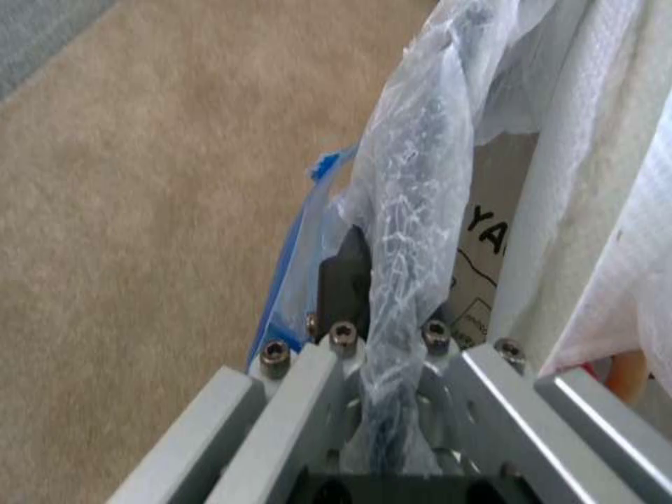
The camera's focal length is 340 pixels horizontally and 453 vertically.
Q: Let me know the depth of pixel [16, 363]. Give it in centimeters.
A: 33.8
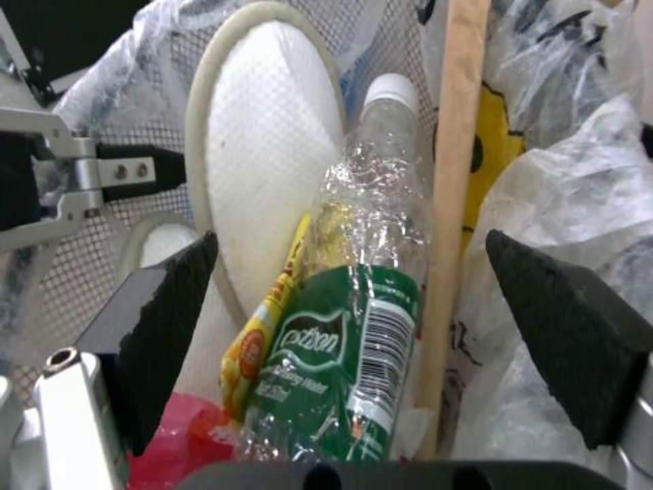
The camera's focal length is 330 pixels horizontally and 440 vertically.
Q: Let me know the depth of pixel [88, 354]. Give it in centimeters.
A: 6.9
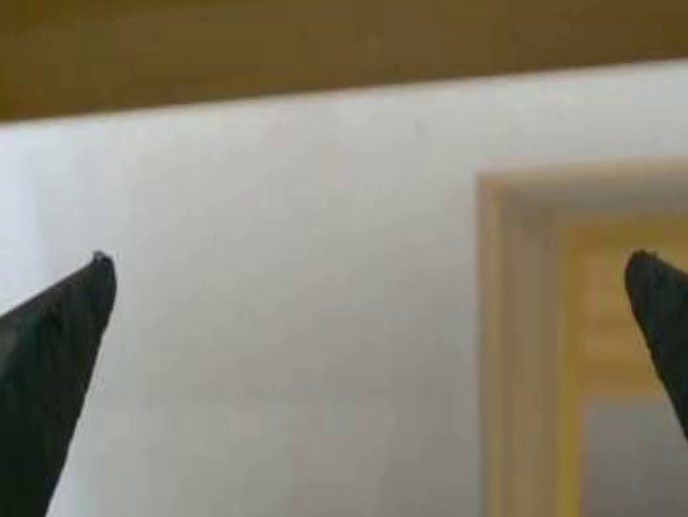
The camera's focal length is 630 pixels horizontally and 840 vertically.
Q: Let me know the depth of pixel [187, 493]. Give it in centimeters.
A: 96.2
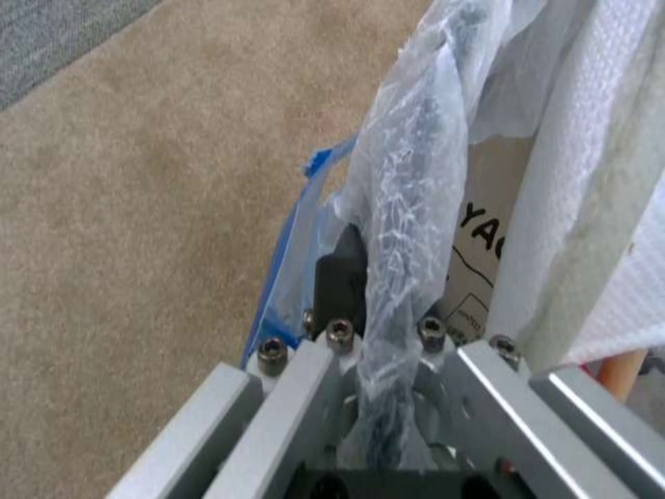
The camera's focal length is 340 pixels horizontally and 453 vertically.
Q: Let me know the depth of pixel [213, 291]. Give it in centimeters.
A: 35.2
